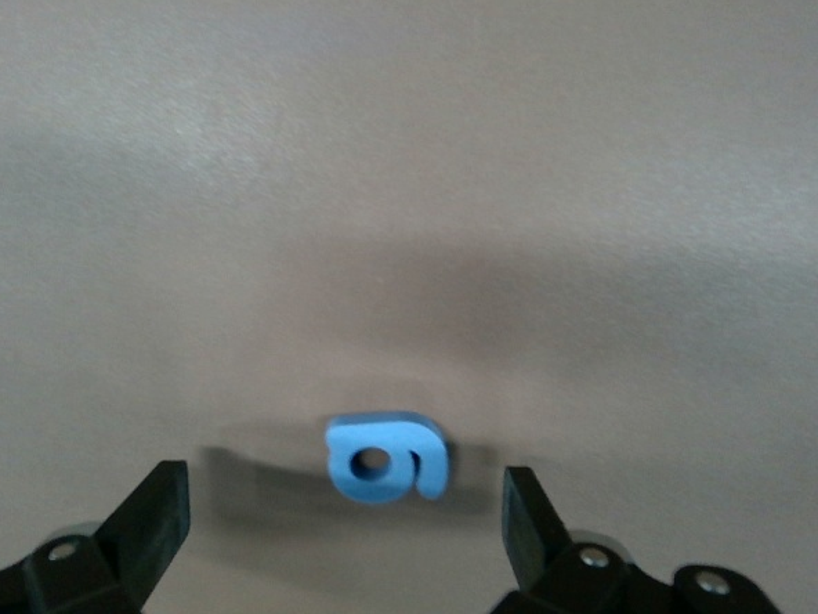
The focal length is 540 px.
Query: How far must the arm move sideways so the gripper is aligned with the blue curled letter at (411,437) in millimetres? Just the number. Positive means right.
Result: +19
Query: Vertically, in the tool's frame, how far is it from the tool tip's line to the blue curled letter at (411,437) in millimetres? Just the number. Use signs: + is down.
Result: -23
